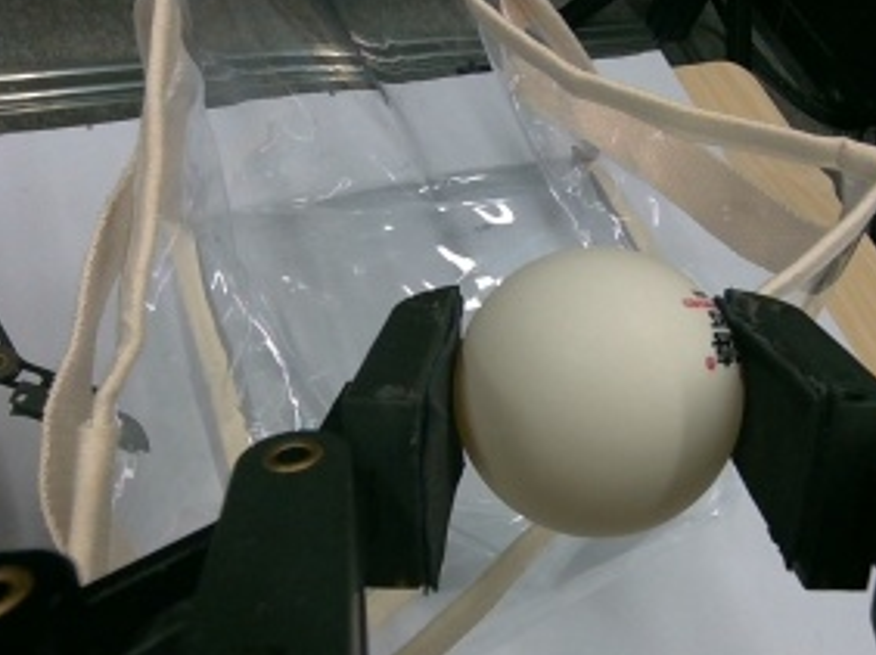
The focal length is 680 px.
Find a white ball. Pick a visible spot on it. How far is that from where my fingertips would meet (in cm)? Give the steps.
Where the fingertips would meet: at (589, 342), depth ≈ 11.2 cm
White ball: at (597, 389), depth ≈ 8.1 cm
Ahead = object depth - fingertip depth = 8.1 - 11.2 = -3.1 cm
Right of the fingertips ≈ -0.1 cm
Down from the fingertips ≈ 0.4 cm
Straight-line distance = √(ahead² + right² + down²) = √((-3.1)² + (-0.1)² + 0.4²) = 3.1 cm
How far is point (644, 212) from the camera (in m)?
0.42
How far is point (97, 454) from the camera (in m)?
0.13
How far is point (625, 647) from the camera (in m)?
0.30
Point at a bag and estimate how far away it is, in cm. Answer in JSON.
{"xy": [343, 181], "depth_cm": 37.3}
